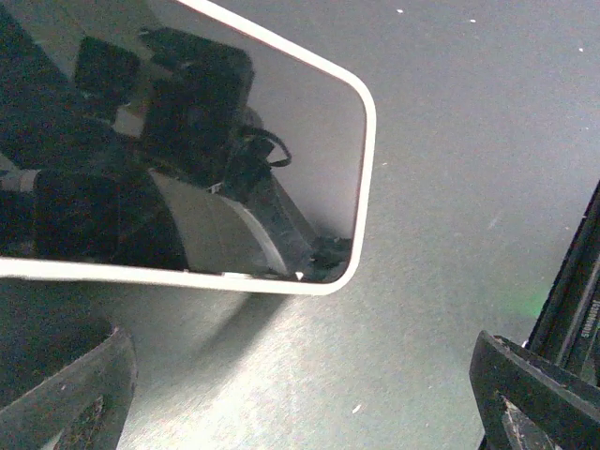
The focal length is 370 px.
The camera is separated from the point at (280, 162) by 12.0 centimetres.
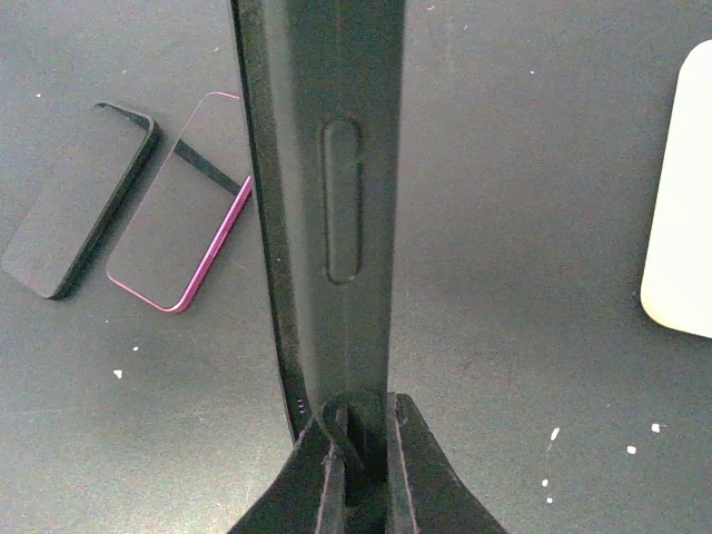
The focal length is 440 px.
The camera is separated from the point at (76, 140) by 33.9 centimetres.
